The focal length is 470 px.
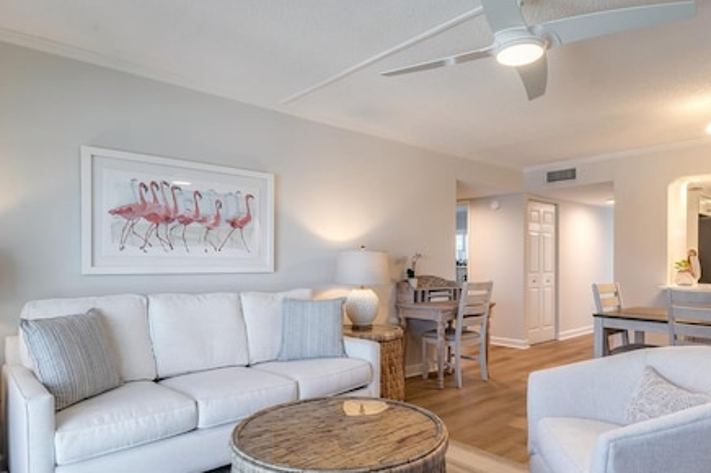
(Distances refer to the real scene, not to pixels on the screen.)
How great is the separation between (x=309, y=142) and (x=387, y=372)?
2.02 metres

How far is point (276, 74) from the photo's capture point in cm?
327

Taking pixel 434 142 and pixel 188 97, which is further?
pixel 434 142

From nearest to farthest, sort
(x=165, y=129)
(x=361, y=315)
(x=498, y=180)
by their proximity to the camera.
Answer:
1. (x=165, y=129)
2. (x=361, y=315)
3. (x=498, y=180)

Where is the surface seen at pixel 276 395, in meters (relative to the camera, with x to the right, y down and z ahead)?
(-0.44, 0.90, 2.62)

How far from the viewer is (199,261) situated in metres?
3.40

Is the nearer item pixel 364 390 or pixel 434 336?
pixel 364 390

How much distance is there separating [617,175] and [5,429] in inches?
225

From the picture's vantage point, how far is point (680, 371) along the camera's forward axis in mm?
1810

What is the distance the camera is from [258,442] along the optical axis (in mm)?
1746

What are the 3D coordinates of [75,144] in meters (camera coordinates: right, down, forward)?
(-1.66, -0.54, 2.98)

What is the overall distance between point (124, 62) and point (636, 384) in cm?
341

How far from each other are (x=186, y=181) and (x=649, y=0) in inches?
115

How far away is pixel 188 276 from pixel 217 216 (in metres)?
0.48

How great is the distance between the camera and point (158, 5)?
2.48 meters

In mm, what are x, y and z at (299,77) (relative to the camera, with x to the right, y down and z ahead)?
(-371, -1080, 3313)

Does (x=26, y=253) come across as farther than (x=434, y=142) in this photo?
No

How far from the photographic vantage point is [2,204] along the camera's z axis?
2.75 m

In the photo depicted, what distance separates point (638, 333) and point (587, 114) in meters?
1.93

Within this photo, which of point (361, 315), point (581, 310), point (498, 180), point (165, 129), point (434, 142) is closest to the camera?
point (165, 129)

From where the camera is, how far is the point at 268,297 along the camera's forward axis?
3410 mm

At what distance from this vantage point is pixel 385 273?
3950 mm

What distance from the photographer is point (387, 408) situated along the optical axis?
83.8 inches
